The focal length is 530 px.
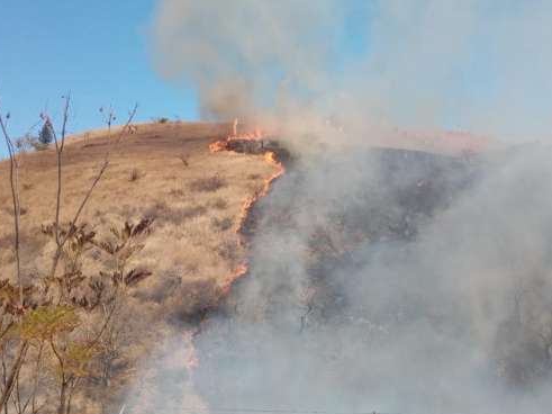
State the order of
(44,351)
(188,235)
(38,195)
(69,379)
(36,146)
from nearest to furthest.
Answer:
(69,379) < (44,351) < (188,235) < (38,195) < (36,146)

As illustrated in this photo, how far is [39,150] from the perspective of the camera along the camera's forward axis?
45.1 m

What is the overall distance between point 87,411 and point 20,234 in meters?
11.8

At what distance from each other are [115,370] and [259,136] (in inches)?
940

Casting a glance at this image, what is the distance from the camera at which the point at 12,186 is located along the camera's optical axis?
553 centimetres

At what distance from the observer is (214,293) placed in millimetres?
19047

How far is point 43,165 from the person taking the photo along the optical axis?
123 feet

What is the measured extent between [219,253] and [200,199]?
5.58 metres

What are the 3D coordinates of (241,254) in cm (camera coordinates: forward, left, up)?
(2146, 138, -191)

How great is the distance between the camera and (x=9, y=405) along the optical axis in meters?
15.1

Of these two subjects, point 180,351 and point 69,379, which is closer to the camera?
point 69,379

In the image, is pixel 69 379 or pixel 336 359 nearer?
pixel 69 379

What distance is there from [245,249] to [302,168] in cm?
893

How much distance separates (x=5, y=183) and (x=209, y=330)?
21.4 meters

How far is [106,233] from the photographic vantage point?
2332cm

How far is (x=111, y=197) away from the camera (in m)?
27.5

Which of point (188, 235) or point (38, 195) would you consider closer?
point (188, 235)

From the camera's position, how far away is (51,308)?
5.61 metres

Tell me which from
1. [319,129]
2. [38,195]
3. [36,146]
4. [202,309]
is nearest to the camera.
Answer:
[202,309]

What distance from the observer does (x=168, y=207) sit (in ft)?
85.2

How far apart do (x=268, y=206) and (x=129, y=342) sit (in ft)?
33.7

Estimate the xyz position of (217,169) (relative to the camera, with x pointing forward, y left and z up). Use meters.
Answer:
(30.98, 3.35, 2.18)

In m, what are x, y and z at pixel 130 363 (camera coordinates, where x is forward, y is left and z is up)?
(16.13, 4.26, -4.63)
